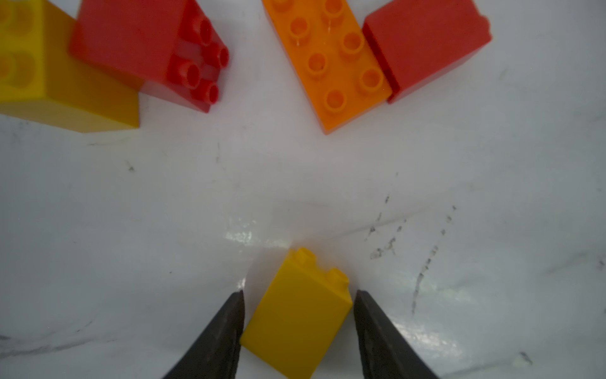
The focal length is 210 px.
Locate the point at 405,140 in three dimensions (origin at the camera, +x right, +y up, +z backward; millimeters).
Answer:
(47, 19, -96)

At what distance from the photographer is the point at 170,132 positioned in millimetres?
104

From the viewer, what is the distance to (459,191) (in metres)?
0.09

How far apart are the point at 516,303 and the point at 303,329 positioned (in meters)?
0.09

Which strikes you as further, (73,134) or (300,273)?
(73,134)

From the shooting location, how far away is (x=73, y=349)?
0.11 m

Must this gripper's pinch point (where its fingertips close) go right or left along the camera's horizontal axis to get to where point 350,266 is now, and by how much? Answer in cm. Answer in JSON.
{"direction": "right", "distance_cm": 2.3}

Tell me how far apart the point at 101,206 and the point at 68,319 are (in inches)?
2.26

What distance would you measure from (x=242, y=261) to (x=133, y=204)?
61mm

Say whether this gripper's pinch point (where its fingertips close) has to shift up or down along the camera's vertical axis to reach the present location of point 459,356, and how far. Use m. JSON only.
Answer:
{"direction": "down", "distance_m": 0.021}

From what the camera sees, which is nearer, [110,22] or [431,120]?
[110,22]

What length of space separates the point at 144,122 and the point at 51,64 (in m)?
0.04

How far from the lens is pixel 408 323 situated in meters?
0.10

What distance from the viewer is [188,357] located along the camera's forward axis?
61mm

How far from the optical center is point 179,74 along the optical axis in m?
0.08

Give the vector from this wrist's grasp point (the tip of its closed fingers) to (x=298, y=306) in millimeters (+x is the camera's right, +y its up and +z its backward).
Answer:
(-1, 6, 13)

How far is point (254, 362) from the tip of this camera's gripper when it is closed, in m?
0.04

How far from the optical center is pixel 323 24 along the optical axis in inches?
3.54

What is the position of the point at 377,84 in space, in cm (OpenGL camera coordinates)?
(3.2, 3.9, -8.7)

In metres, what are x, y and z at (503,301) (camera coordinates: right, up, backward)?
(0.089, -0.048, -0.093)

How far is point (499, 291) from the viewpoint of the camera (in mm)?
93

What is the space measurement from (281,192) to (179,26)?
0.07 meters

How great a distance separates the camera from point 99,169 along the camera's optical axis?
4.20 inches

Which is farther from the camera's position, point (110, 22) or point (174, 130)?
point (174, 130)
